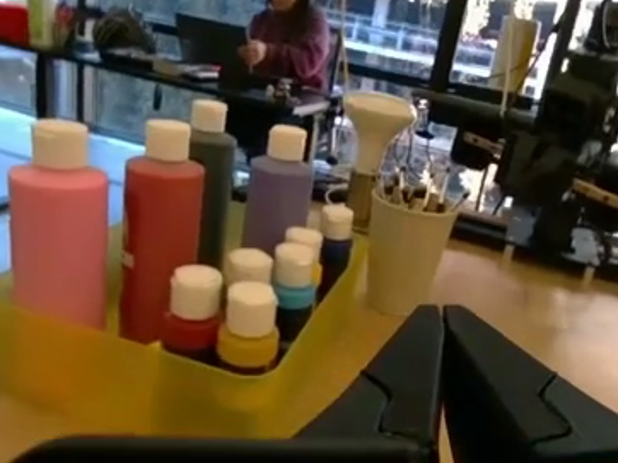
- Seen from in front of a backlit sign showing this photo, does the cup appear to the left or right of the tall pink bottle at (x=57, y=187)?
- right
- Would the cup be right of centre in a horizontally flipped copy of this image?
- no
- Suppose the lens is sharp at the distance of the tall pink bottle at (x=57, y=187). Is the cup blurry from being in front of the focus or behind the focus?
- behind the focus
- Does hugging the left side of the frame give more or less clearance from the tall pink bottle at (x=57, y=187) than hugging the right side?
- less
